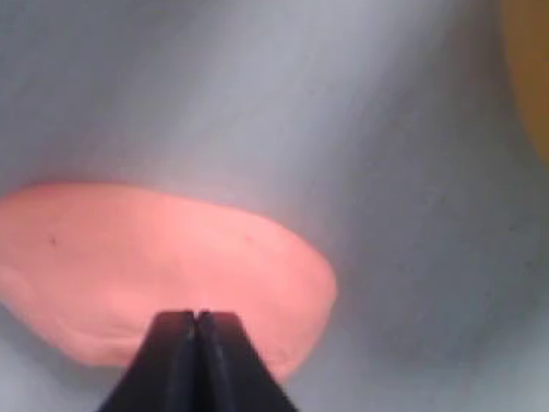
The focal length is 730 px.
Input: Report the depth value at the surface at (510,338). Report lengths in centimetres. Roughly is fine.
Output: 15 centimetres
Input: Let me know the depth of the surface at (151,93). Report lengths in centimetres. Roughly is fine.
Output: 14 centimetres
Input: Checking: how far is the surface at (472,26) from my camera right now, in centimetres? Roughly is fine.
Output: 14 centimetres
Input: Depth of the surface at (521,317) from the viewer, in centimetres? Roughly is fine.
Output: 15 centimetres
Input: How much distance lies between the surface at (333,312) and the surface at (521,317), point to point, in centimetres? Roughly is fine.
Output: 4 centimetres
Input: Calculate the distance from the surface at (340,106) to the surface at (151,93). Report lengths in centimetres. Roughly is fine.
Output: 4 centimetres
